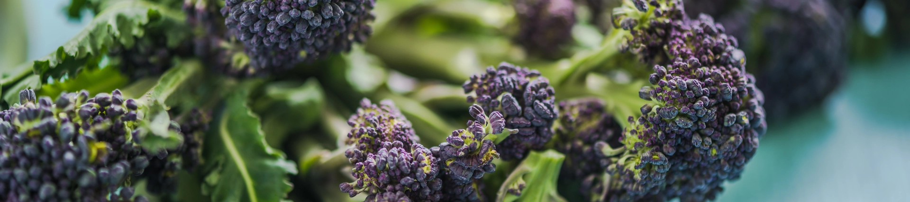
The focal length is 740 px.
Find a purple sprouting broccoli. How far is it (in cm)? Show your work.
Location: (516, 106)
Endpoints: (489, 66), (543, 146)
Size in the image = sqrt((543 - 489)**2 + (146 - 66)**2) = 97 px
Physical size ~ 2.9 cm
Distance = focal length * physical size / size in the image = 740 * 2.9 / 97 = 22.1 cm
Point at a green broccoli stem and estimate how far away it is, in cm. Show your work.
Location: (590, 59)
Endpoints: (552, 83), (629, 34)
Size in the image = sqrt((629 - 552)**2 + (83 - 34)**2) = 91 px
Physical size ~ 3.1 cm
Distance = focal length * physical size / size in the image = 740 * 3.1 / 91 = 25.2 cm
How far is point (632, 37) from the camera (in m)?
0.230
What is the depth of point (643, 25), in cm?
22.8
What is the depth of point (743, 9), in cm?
33.1
